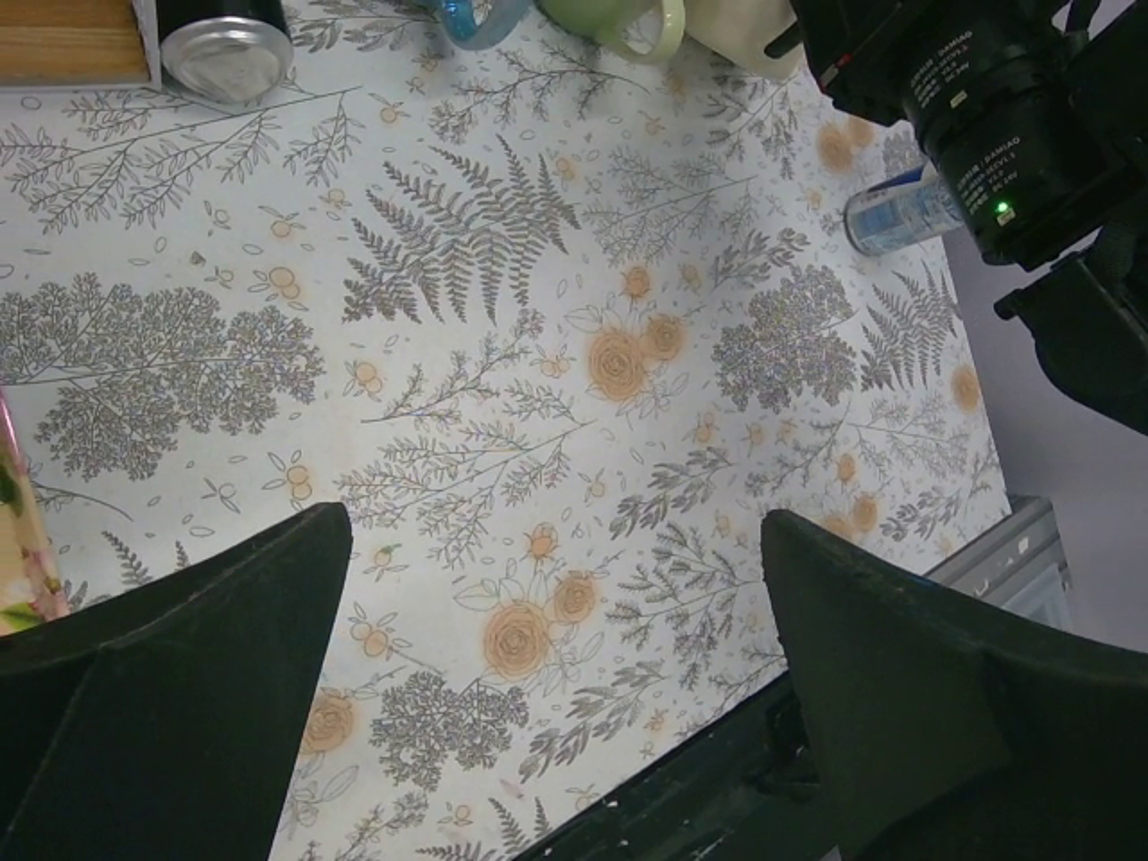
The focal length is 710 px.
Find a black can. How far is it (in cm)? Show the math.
Position in the image: (225, 49)
Edge pixels: (162, 51), (291, 51)
Size in pixels = 291 − 162 = 129 px
Real size ≈ 5.1 cm
Distance = focal length × real size / size in pixels = 710 × 5.1 / 129 = 28.1 cm
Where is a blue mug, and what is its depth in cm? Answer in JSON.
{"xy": [469, 34], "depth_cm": 36.1}
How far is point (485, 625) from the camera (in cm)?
37.6
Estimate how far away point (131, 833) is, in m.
0.077
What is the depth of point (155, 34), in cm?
28.0
